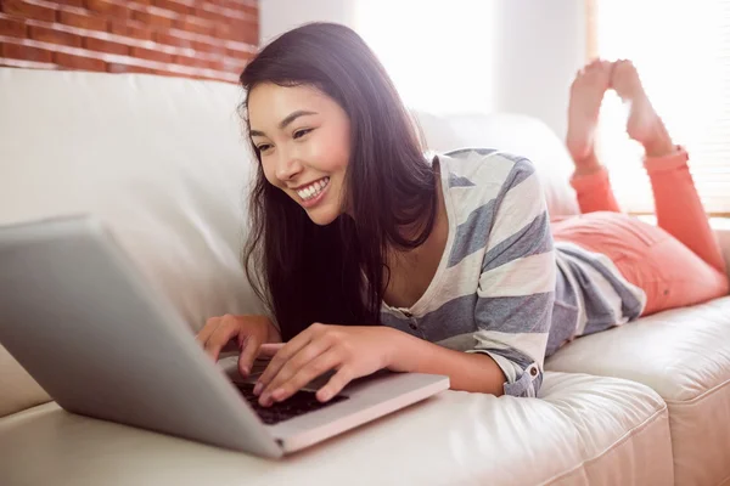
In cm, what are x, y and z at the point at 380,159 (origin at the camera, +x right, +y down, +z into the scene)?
(2, -11, 110)

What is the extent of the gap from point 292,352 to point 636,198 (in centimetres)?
298

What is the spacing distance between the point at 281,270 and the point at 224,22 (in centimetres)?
329

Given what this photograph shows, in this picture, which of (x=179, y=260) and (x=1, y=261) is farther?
(x=179, y=260)

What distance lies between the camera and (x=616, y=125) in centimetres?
355

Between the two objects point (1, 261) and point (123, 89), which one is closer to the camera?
point (1, 261)

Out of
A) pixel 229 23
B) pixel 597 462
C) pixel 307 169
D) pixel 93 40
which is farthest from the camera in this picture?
pixel 229 23

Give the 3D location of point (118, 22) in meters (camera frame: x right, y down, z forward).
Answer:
(-1.12, -1.00, 3.72)

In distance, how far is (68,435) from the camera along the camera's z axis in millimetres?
850

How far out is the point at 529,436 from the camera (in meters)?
0.83

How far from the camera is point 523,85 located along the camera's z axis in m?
3.77

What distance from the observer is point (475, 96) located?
3814mm

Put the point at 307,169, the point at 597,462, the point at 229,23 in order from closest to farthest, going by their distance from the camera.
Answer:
the point at 597,462, the point at 307,169, the point at 229,23

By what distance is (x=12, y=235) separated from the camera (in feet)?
1.94

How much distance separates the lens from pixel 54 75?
1174 millimetres

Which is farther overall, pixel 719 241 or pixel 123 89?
pixel 719 241

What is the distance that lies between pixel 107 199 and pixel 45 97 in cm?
17

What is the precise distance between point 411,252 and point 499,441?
467mm

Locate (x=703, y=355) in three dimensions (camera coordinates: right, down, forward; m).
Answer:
(0.54, 0.18, 1.30)

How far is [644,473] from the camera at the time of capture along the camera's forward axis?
3.32 ft

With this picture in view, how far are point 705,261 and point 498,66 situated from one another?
2044 millimetres

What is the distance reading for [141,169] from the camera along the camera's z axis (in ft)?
3.88

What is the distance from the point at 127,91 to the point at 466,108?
272 centimetres
